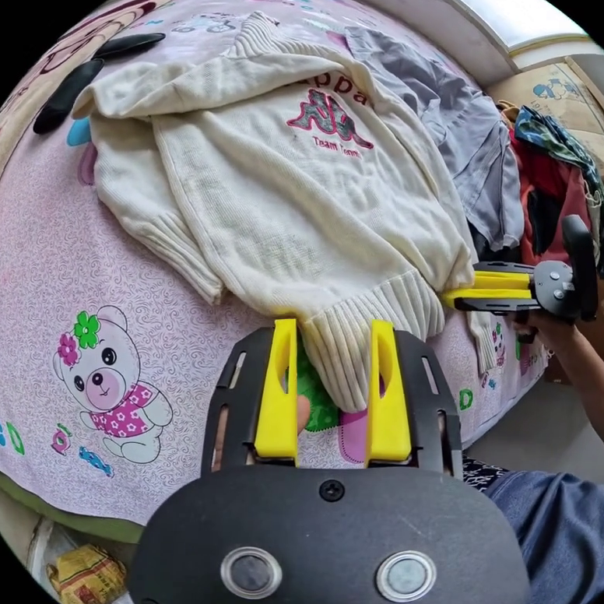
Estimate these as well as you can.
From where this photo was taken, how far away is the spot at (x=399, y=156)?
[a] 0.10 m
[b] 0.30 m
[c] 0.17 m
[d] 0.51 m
b
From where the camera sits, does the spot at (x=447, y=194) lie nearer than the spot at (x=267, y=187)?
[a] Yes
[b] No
b
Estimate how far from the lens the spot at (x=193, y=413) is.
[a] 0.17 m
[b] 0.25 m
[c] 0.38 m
a
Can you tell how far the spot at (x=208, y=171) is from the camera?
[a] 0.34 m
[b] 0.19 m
b
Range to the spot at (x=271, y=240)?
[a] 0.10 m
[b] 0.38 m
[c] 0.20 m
c
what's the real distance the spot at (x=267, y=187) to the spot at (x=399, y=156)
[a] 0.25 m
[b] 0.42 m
a
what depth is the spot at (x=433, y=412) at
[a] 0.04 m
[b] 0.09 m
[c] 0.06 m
c
